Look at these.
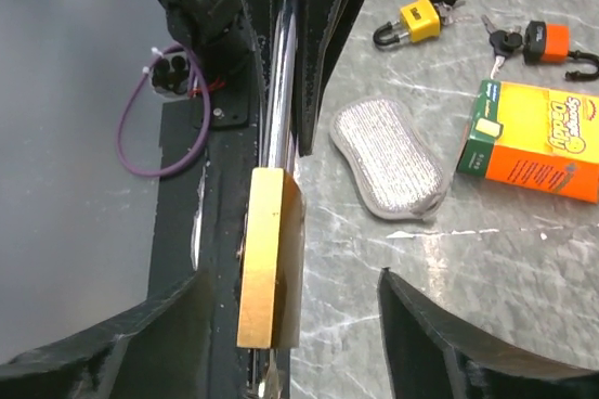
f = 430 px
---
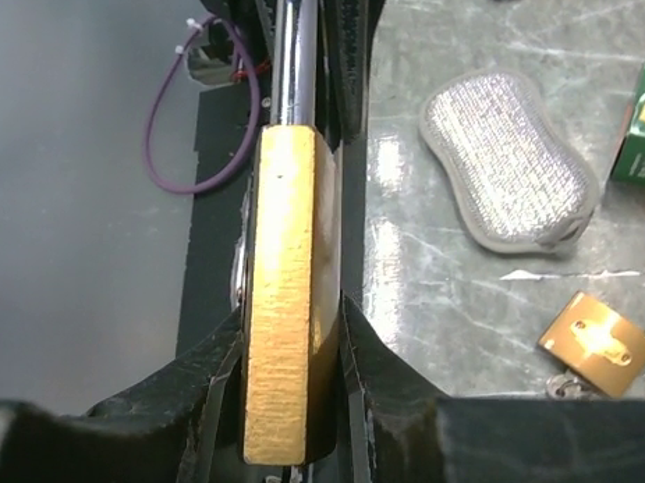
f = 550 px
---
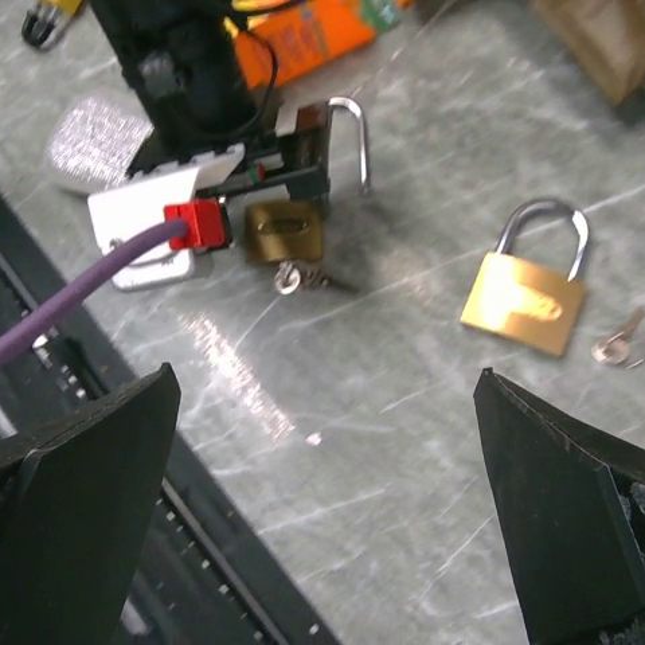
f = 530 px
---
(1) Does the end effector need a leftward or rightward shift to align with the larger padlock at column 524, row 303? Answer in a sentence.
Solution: I'd say right.
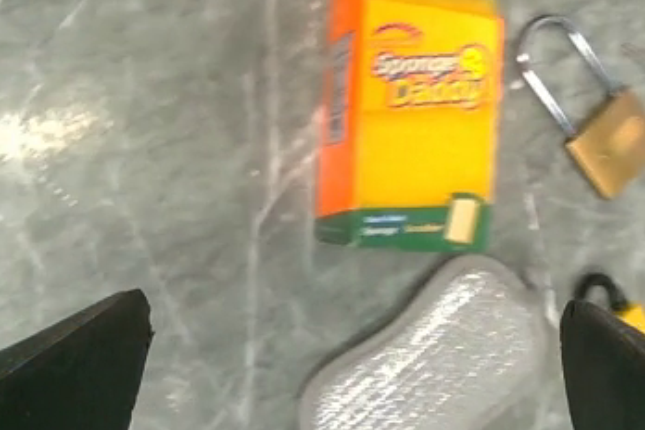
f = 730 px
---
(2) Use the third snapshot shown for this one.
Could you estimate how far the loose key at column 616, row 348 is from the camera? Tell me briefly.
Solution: Looks like 336 millimeters.
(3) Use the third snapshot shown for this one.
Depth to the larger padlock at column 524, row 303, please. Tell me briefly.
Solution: 337 millimeters, roughly.
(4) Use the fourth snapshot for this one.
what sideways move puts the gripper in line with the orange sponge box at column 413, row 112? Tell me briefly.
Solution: Around 18 millimeters to the right.
